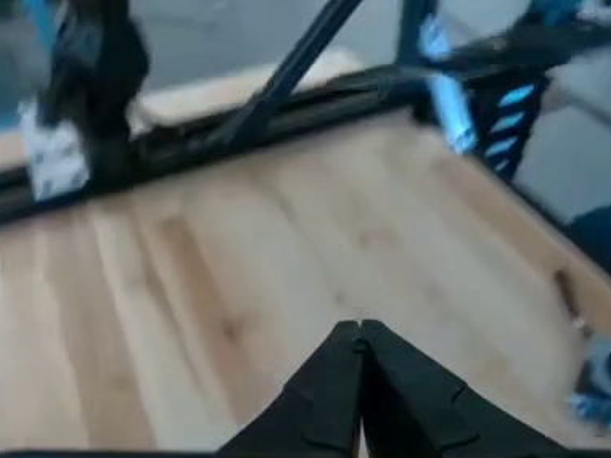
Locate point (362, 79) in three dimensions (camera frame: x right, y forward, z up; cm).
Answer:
(7.5, 69.1, 19.5)

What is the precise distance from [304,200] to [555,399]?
301mm

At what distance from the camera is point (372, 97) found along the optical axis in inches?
26.21

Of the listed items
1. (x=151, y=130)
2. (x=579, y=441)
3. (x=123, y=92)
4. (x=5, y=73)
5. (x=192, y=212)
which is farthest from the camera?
(x=5, y=73)

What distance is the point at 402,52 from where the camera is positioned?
2.059 feet

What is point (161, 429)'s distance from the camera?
373 mm

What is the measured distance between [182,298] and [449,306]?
0.768 feet

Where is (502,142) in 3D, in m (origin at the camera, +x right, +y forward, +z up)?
(0.293, 0.772, 0.129)

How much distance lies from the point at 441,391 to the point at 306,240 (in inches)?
17.31

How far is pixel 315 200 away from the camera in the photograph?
1.813ft

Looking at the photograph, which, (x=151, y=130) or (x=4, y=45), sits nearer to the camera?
(x=151, y=130)

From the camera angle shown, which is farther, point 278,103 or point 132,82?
point 278,103

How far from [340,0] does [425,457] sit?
56.0 centimetres

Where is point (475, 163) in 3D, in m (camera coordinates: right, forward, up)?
(0.193, 0.591, 0.075)

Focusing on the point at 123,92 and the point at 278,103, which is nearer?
the point at 123,92

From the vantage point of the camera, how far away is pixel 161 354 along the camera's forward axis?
0.42m

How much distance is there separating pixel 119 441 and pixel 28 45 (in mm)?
2638

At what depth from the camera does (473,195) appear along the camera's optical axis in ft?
1.81

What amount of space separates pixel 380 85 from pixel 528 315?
36.5 centimetres

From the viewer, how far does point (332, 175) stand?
581 mm

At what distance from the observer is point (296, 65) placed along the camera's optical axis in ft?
1.88

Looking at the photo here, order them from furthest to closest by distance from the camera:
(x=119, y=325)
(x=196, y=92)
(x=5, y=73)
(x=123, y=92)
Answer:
(x=5, y=73) → (x=196, y=92) → (x=123, y=92) → (x=119, y=325)

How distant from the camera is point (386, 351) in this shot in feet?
0.28
